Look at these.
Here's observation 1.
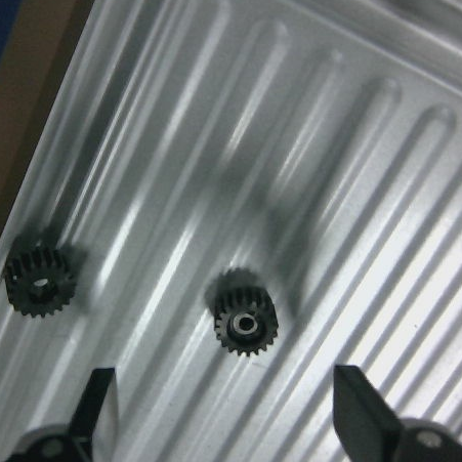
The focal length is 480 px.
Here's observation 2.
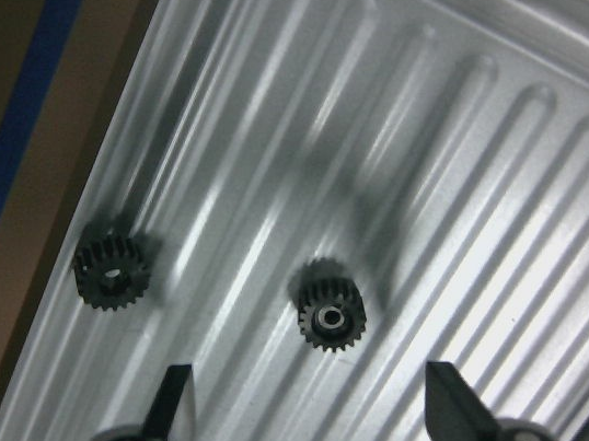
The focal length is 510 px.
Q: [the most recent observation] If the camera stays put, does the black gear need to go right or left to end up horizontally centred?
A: Right
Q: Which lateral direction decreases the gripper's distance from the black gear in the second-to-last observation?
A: Left
